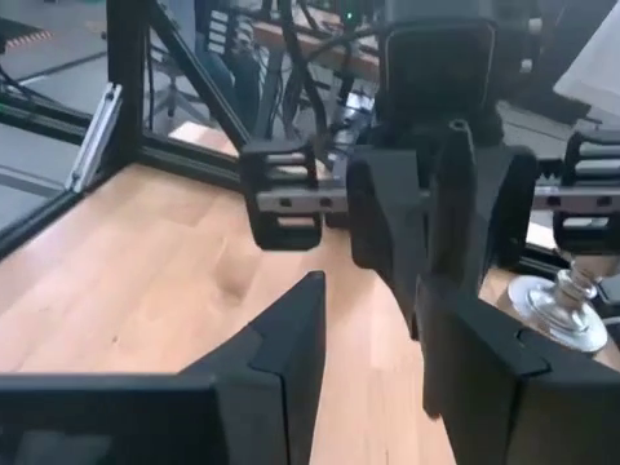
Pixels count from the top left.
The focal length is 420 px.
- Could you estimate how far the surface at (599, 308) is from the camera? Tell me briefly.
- Depth: 56 centimeters.
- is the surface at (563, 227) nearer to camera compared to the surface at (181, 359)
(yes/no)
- Yes.
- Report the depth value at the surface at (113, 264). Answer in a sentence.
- The surface at (113, 264) sits about 45 centimeters away.
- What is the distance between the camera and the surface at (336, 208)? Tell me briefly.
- Close to 21 centimeters.
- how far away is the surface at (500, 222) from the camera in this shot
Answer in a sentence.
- The surface at (500, 222) sits about 17 centimeters away.
